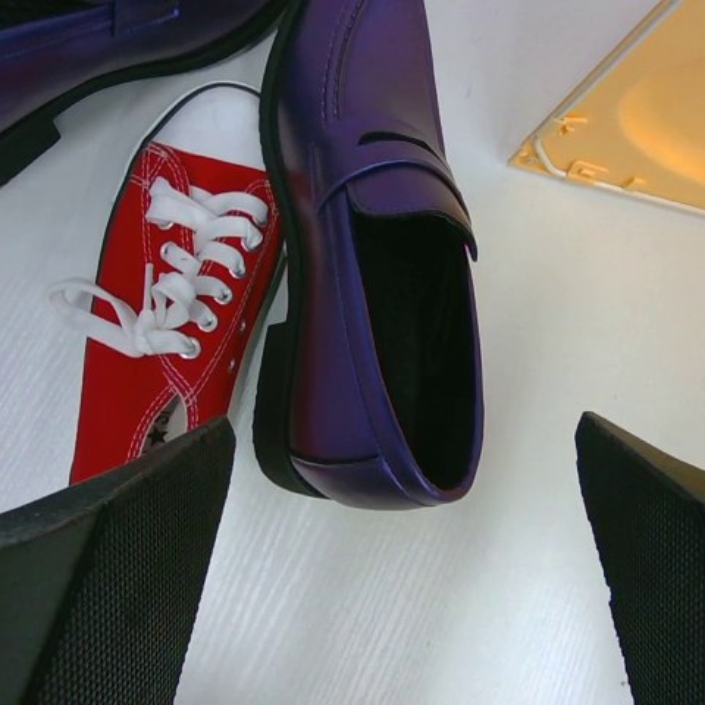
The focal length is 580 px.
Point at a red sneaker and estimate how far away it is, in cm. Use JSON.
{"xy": [190, 256], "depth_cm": 27.1}
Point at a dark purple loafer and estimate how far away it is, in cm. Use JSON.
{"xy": [370, 388], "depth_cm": 22.4}
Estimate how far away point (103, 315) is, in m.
0.266
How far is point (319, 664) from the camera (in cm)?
31.3
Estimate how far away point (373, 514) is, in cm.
32.9
